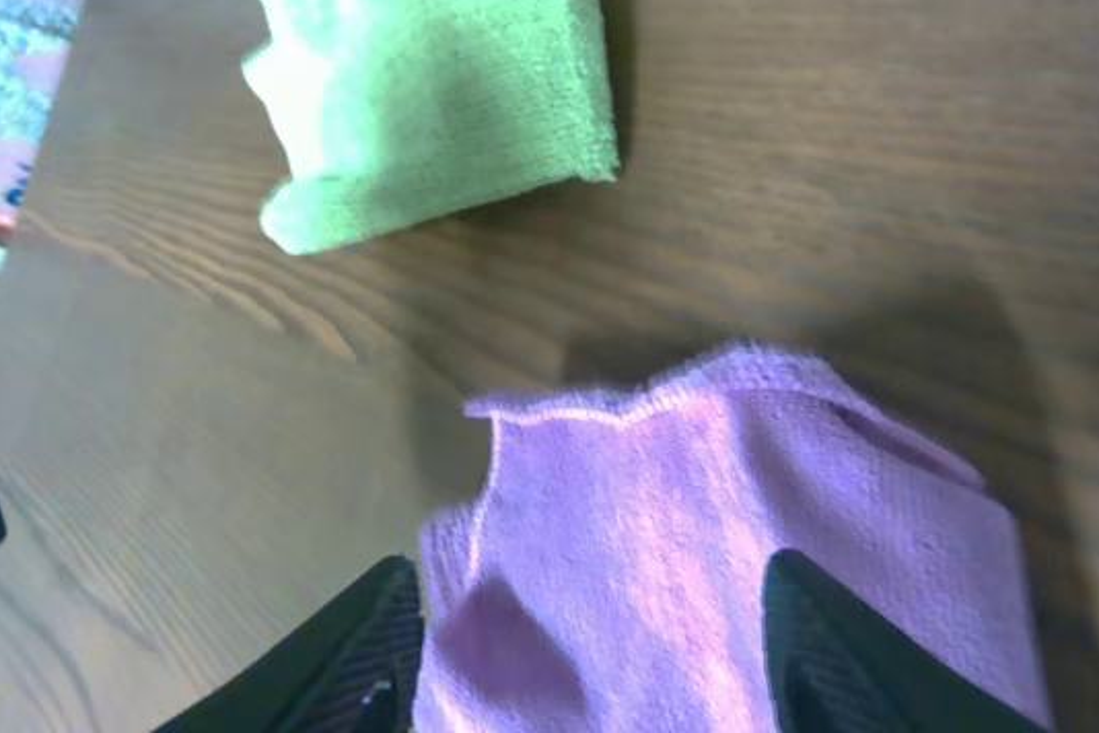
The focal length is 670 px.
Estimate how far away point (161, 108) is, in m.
0.459
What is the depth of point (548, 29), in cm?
22.2
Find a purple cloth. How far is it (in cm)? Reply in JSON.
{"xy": [731, 464], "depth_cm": 14.5}
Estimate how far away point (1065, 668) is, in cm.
14.7
